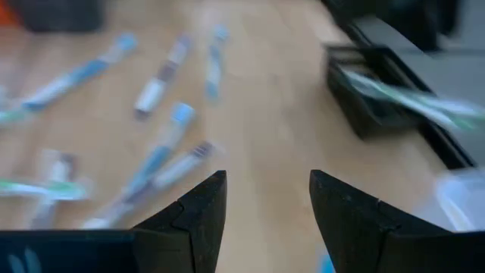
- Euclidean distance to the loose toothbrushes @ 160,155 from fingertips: 19.5 cm
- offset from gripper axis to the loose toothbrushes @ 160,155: 10.5 cm left / 5.9 cm down
